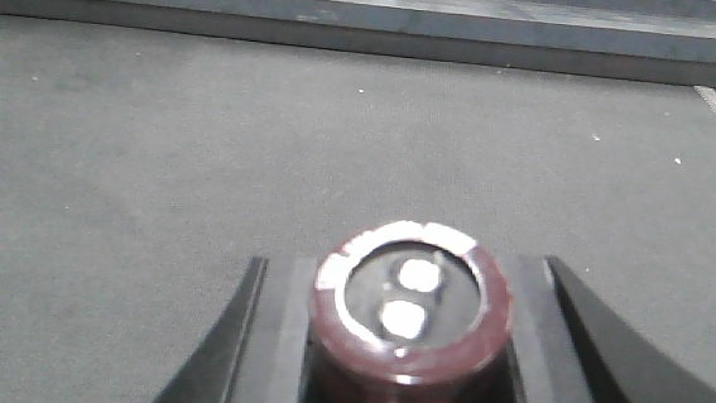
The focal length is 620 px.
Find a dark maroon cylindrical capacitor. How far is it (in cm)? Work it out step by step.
Location: (411, 301)
Edge pixels: (313, 338), (508, 338)
Size in pixels = 508 - 313 = 195 px
Actual size: about 2.6 cm
Distance = focal length * actual size / size in pixels = 620 * 2.6 / 195 = 8.3 cm
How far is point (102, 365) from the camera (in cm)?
44.8
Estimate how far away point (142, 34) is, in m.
0.894
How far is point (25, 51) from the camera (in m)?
0.823
